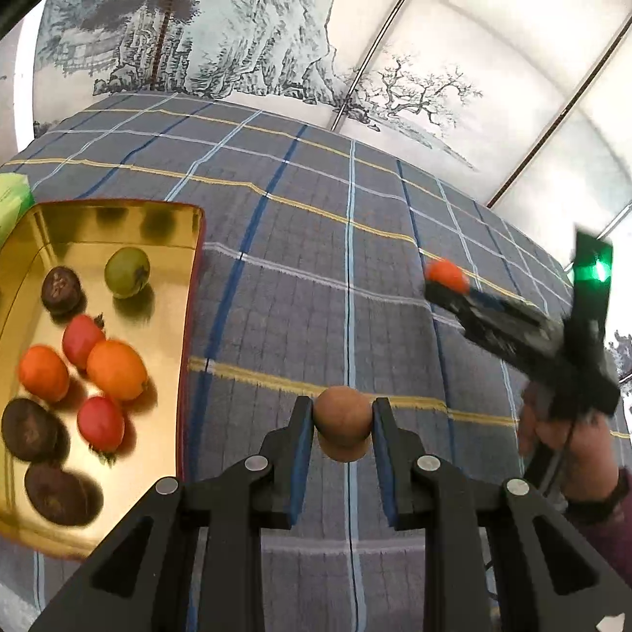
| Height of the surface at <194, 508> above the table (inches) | 4.2 |
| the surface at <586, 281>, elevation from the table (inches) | 6.3 |
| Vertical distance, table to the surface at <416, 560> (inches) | 0.0 |
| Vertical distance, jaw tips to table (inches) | 2.8 |
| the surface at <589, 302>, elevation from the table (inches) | 6.1 |
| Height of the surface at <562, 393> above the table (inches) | 4.4 |
